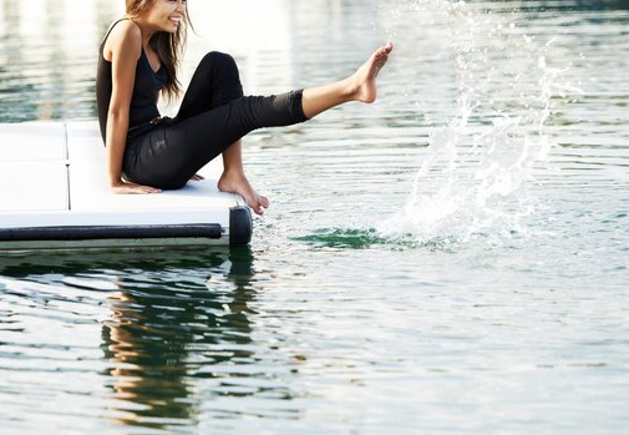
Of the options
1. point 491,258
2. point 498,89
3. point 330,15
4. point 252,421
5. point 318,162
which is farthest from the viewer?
point 330,15

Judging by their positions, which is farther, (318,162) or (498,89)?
(498,89)

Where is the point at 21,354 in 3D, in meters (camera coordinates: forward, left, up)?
(10.01, 1.02, -0.48)

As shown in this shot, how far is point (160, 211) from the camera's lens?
12453 mm

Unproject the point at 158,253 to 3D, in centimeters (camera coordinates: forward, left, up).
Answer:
(1261, 69, -16)

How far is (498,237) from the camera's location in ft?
41.7

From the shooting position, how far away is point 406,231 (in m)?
13.0

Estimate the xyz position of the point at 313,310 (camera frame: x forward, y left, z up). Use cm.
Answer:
(1090, 0, -36)

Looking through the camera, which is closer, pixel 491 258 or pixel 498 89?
pixel 491 258

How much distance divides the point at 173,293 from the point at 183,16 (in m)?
2.24

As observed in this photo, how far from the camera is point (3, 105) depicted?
844 inches

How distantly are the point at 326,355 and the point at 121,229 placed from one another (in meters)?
2.69

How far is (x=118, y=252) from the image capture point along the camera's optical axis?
1262 cm

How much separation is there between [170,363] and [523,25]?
19.2 meters

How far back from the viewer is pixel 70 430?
8.64 metres

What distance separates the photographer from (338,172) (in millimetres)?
15584

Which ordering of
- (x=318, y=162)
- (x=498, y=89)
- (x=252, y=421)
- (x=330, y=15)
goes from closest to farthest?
(x=252, y=421)
(x=318, y=162)
(x=498, y=89)
(x=330, y=15)

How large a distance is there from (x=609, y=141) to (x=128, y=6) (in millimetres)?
4589

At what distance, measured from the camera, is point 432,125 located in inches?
722

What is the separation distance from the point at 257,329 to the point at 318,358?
2.45ft

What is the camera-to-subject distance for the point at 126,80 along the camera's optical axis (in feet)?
42.5

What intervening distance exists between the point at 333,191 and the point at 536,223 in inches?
72.0

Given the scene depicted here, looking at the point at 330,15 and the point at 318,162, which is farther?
the point at 330,15
